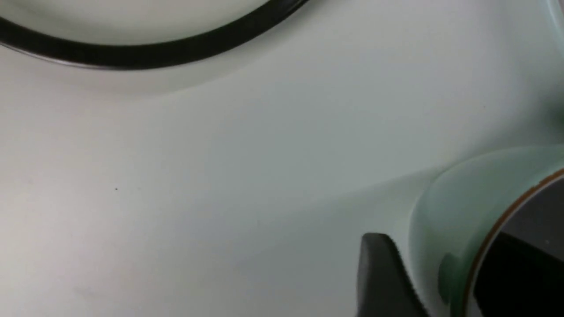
The camera is separated from the surface at (115, 188) by 15.6 centimeters.
Measured from the camera, the surface at (14, 180) is 15.4 centimeters away.
The depth of the surface at (166, 257) is 16.0 centimeters.
A straight line from the surface at (118, 66) to the surface at (166, 257) would be 7.6 centimeters long.
The segment joining the surface at (276, 166) and the surface at (115, 188) has a length of 6.3 centimeters.
Seen from the camera, of the surface at (85, 234) and the surface at (118, 66) the further one is the surface at (85, 234).
The surface at (276, 166) lies at roughly 15.6 centimeters from the camera.
The estimated depth of the surface at (162, 200) from the camera is 15.7 centimeters.
